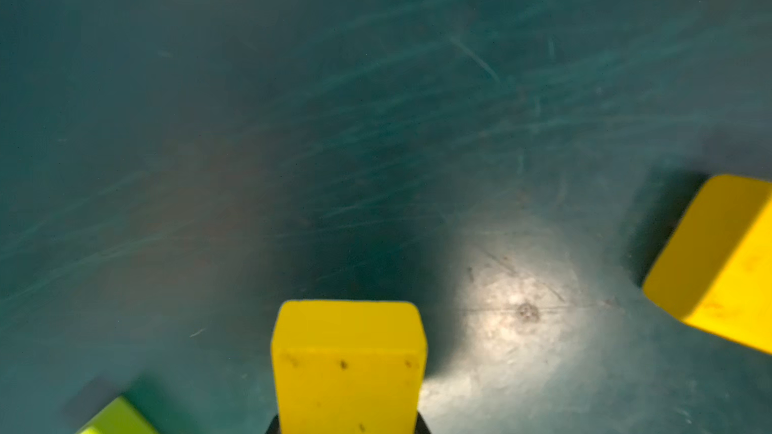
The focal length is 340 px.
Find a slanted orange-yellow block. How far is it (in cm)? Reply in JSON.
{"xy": [347, 348], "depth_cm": 6.5}
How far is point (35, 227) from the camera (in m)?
0.106
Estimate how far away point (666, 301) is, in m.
0.076
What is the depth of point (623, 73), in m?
0.073
